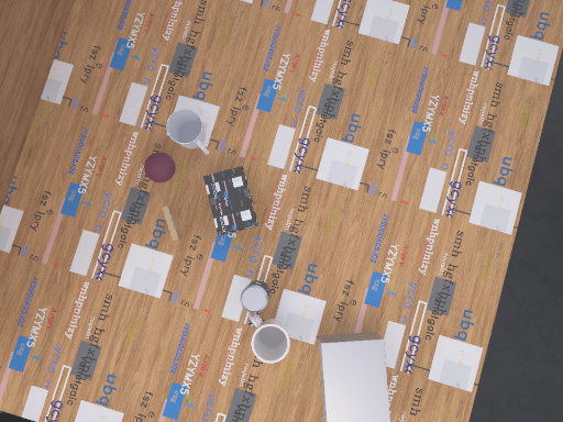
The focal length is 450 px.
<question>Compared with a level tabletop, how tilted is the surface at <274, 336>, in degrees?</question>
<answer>0</answer>
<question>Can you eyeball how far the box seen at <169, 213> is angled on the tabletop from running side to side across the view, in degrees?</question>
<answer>71</answer>
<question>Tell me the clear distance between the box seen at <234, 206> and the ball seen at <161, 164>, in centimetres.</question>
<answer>6.7</answer>
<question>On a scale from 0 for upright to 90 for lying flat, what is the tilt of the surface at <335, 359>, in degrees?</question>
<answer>90</answer>
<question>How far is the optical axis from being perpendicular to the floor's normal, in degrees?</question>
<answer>85</answer>
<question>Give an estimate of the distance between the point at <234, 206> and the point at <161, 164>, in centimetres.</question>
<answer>17.9</answer>
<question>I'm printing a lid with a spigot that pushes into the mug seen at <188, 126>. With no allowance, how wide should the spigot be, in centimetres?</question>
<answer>7.3</answer>
